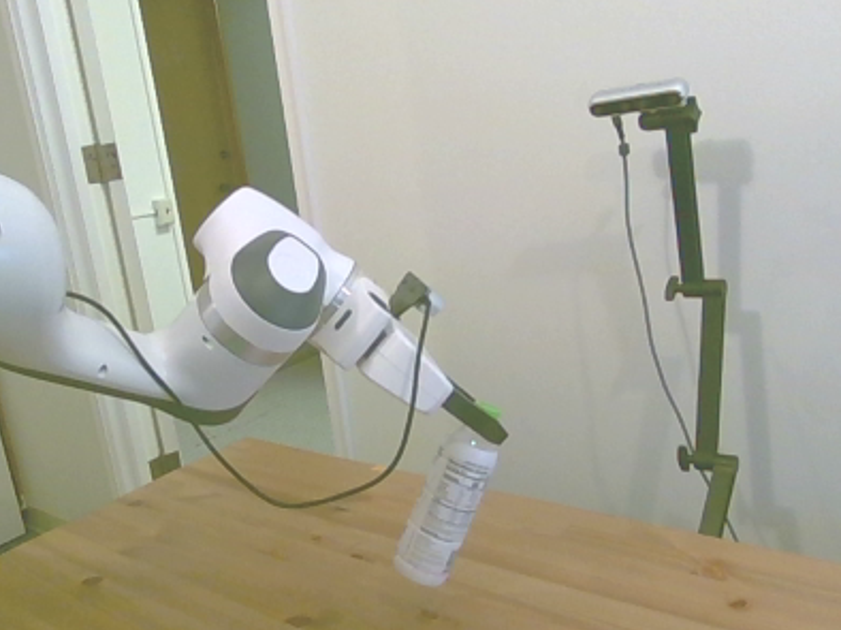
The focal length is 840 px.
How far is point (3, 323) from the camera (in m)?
0.537
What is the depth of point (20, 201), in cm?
53.1
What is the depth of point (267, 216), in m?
0.748
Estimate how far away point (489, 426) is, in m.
0.827
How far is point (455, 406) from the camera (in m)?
0.810
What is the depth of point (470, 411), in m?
0.816
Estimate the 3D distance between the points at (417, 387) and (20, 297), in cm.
33.4
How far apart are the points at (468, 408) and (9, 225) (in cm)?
45.5
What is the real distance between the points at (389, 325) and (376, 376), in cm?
4.7
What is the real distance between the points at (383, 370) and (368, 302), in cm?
6.3
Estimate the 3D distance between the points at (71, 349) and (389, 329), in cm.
26.2
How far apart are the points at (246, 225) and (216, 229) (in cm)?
2.7
